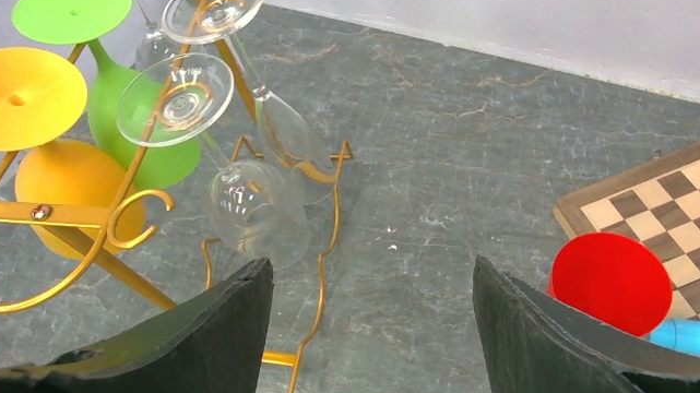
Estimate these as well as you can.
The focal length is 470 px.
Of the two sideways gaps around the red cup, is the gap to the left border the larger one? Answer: yes
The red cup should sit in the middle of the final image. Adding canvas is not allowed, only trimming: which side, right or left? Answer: left
